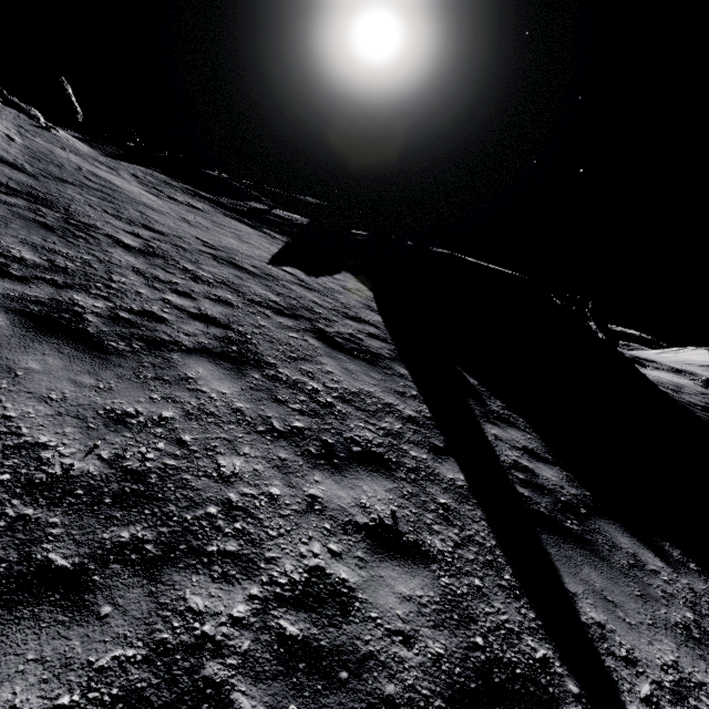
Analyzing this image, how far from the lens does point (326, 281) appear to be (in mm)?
12008

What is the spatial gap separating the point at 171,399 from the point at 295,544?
1.87 m

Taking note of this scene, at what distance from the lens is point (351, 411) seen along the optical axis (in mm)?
4754

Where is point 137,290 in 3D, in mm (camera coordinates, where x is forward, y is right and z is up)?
(5395, -3296, 969)

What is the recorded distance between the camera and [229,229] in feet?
45.0

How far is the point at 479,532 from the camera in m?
3.62

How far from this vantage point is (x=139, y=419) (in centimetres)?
307

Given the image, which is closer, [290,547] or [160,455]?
[290,547]

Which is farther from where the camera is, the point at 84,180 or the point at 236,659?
the point at 84,180

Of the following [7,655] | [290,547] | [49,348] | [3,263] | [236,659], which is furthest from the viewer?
[3,263]

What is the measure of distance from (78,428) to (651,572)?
6.32 m

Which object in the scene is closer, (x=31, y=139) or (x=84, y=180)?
(x=84, y=180)

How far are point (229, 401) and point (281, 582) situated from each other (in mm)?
2000

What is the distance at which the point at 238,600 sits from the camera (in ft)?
6.94

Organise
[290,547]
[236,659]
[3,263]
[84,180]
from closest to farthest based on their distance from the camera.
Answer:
[236,659], [290,547], [3,263], [84,180]

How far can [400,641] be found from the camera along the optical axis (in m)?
2.30

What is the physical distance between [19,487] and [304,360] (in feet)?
12.2

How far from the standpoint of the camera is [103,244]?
21.6 ft

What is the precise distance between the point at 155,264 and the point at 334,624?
6784mm

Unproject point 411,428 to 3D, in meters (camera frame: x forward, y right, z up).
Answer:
(5.05, 0.81, -1.05)

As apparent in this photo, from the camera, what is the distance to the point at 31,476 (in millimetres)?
2260

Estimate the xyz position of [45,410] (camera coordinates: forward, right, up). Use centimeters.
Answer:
(275, -240, -43)

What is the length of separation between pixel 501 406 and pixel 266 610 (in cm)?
678
